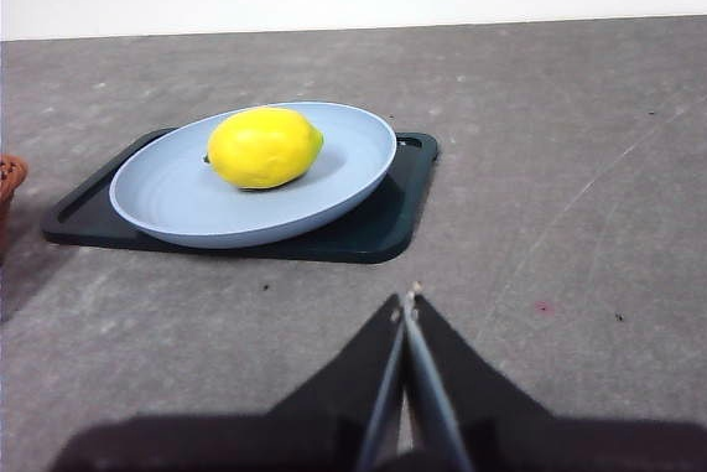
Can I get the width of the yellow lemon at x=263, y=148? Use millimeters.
79 millimeters
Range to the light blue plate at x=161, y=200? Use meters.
0.41 meters
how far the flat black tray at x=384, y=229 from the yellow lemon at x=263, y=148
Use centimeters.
10 centimeters
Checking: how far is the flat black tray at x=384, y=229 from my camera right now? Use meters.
0.37 meters
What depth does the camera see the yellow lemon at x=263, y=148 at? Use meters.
0.39 meters
